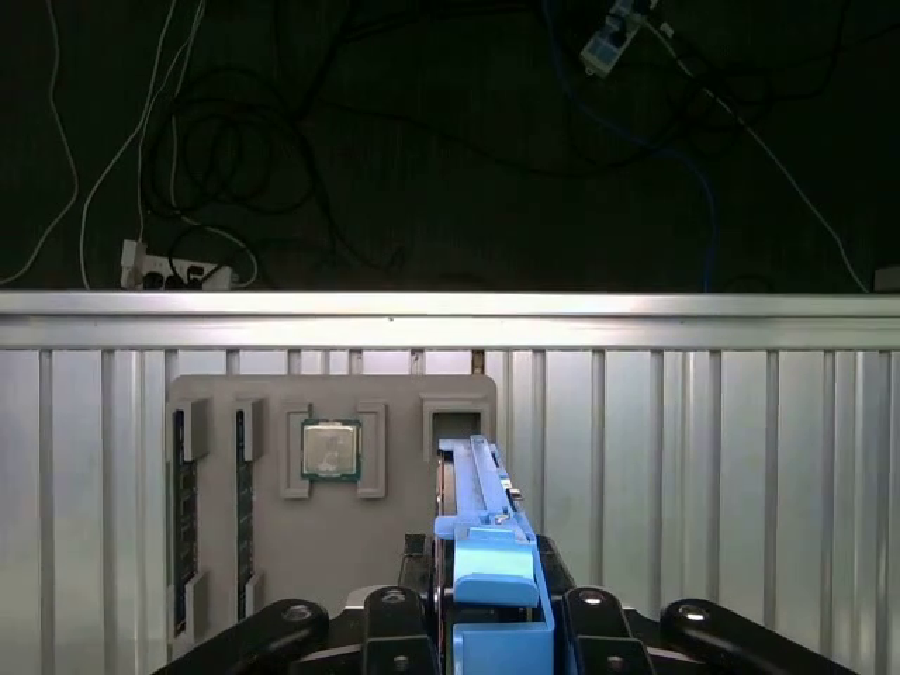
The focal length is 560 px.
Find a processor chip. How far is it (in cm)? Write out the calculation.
Pixel: (329, 442)
Endpoints: (330, 421), (330, 478)
Span in the image = 478 - 421 = 57 px
Physical span: about 3.6 cm
Depth = focal length * physical span / span in the image = 560 * 3.6 / 57 = 35.4 cm
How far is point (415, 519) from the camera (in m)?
0.355
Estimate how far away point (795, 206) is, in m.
1.231
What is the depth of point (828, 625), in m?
0.379
